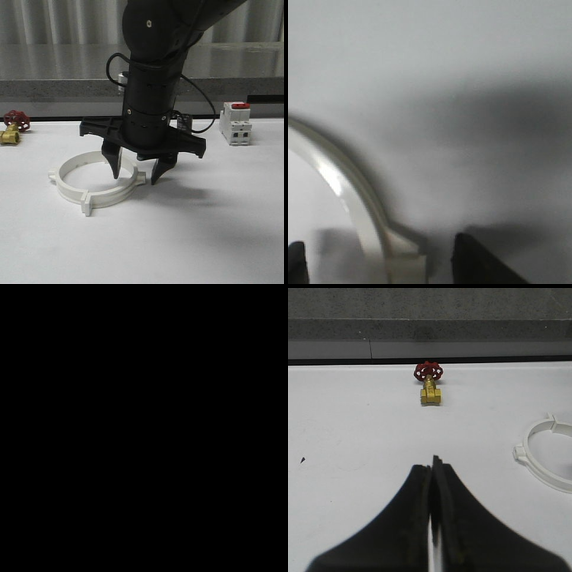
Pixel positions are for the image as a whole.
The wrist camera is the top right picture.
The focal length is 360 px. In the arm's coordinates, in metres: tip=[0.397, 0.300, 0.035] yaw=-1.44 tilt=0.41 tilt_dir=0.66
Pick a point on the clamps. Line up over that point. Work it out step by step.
Clamps: pixel (343, 184)
Going straight down, the gripper lands at: (386, 266)
Error right in the picture ≈ -0.013 m
Error up in the picture ≈ 0.027 m
Picture right, in the arm's axes = (cos(yaw), sin(yaw)) = (cos(-1.44), sin(-1.44)) = (0.130, -0.991)
Picture up, in the arm's axes = (-sin(yaw), cos(yaw)) = (0.991, 0.130)
Move = error right × picture right + error up × picture up = -0.013 × (0.130, -0.991) + 0.027 × (0.991, 0.130) = (0.025, 0.016) m
Target = tip + move = (0.397, 0.300) + (0.025, 0.016) = (0.422, 0.316) m
Distance to move = √(0.025² + 0.016²) = 0.030 m
Lined up to begin with (within 0.02 m)? 0.030 ≥ 0.02, so no
